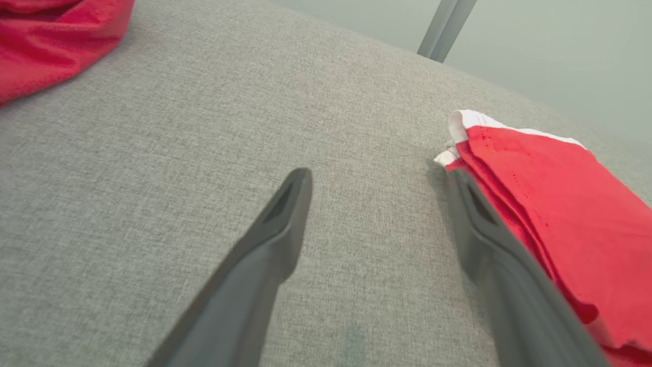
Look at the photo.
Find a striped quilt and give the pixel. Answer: no striped quilt in view
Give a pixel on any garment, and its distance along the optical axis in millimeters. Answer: column 591, row 235, 175 mm
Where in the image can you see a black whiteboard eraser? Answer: black whiteboard eraser not found
